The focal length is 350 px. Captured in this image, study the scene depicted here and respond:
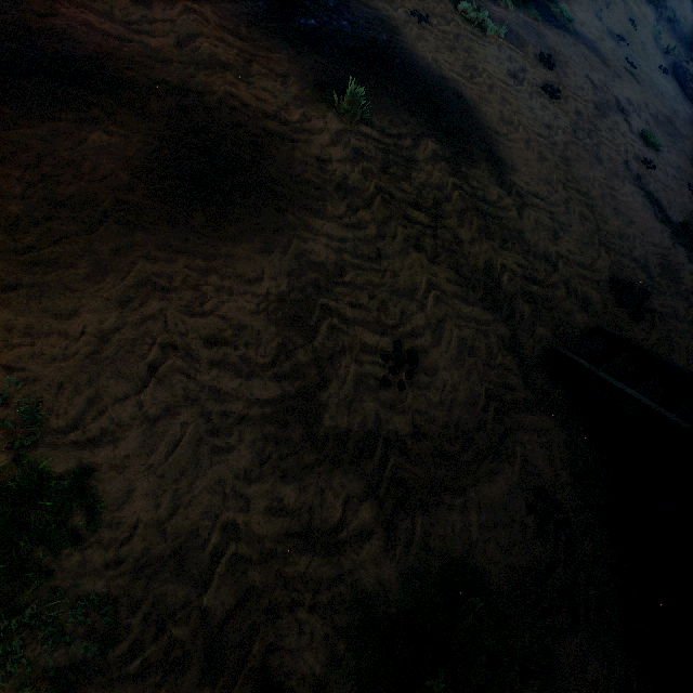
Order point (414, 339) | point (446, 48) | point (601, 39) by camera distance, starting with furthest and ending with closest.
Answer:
point (601, 39)
point (446, 48)
point (414, 339)

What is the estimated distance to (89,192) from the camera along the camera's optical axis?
293 cm

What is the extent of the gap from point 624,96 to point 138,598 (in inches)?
596

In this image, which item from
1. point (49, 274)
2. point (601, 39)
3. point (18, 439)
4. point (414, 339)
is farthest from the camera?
point (601, 39)

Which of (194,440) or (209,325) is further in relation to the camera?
(209,325)

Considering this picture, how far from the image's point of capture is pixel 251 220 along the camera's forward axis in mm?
3398

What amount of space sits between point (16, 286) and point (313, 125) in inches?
138

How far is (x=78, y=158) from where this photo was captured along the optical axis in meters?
3.00

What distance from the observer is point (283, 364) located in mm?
2965

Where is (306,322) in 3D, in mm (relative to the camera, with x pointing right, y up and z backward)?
(-368, 227, -3227)

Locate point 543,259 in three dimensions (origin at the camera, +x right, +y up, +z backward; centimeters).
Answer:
(296, 131, -521)

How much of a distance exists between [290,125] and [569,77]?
29.1 ft

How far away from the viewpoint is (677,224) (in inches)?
313

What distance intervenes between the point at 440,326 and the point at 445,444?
51.1 inches

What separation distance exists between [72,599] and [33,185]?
9.83ft

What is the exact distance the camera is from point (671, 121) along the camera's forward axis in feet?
37.3

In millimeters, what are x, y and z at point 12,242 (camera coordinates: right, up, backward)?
(-2470, 773, -2562)

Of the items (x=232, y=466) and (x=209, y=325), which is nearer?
(x=232, y=466)

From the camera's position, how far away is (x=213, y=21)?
4.29 meters

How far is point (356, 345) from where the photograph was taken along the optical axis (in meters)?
3.33

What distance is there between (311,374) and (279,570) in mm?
1455

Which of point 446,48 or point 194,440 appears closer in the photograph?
point 194,440

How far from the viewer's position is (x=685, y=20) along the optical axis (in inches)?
683
